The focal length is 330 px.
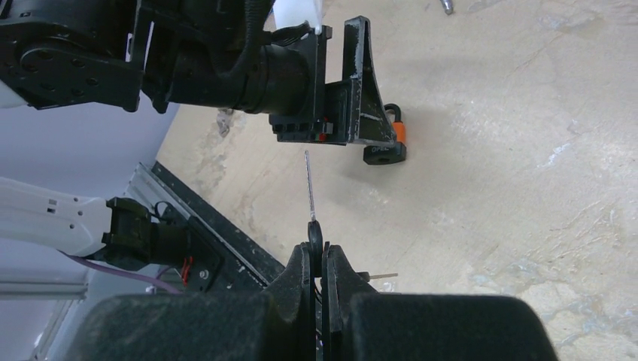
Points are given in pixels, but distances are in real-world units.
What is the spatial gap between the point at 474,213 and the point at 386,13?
29.2 cm

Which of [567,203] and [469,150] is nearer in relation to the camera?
[567,203]

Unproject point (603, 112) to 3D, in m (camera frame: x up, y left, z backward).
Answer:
(0.061, -0.232, -0.269)

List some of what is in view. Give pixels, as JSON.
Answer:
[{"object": "key", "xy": [310, 185]}]

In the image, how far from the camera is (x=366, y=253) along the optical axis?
14.14 inches

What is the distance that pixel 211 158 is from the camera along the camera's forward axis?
1.897ft

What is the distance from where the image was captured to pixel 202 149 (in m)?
0.601

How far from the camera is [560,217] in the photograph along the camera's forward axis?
26.7 centimetres

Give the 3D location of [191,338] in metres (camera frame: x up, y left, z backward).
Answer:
(-0.015, 0.013, -0.031)

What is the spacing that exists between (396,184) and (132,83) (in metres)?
0.261

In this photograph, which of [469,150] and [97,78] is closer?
[97,78]

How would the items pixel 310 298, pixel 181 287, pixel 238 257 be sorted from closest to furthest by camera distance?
1. pixel 310 298
2. pixel 238 257
3. pixel 181 287

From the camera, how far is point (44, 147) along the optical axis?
597mm

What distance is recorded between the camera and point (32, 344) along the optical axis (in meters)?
0.768

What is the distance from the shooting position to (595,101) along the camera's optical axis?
274 mm

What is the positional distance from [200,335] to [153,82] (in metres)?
0.231

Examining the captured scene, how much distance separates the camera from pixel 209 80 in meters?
0.223

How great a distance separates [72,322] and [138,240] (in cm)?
45.5
